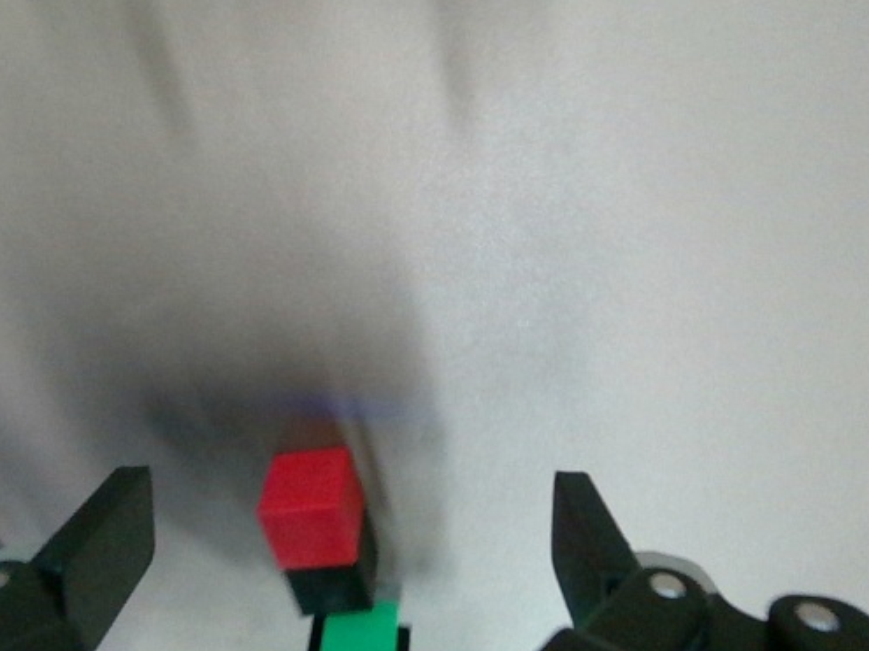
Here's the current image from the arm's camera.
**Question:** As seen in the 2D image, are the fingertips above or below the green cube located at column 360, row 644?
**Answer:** above

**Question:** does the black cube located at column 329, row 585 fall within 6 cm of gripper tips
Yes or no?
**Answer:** no

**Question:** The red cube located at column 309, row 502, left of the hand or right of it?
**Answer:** left

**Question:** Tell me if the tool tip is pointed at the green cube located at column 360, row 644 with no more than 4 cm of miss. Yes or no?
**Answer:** no

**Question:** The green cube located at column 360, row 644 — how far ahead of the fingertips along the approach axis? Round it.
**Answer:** around 3 in

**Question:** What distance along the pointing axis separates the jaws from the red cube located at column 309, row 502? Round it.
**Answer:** around 3 in

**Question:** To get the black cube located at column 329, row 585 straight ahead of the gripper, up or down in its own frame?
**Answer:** down

